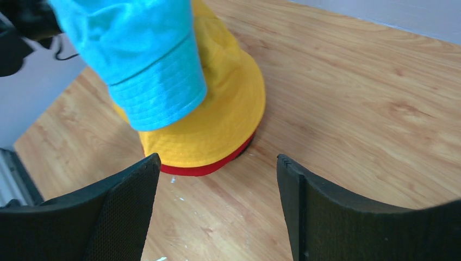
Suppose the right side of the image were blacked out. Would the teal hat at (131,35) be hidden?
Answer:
no
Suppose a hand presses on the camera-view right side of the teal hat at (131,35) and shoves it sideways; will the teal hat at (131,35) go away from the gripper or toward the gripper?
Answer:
away from the gripper
